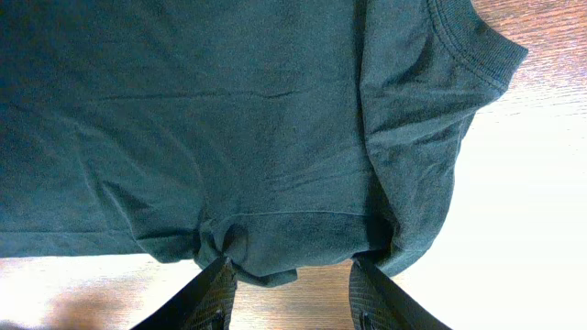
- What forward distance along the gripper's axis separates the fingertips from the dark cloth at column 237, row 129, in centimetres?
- The dark cloth at column 237, row 129: 16.2 cm.
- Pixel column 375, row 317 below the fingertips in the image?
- Yes.
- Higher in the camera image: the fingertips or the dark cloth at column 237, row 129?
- The dark cloth at column 237, row 129 is higher in the camera image.
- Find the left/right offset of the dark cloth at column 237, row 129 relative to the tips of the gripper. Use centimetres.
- My estimate is 4.5 cm left.
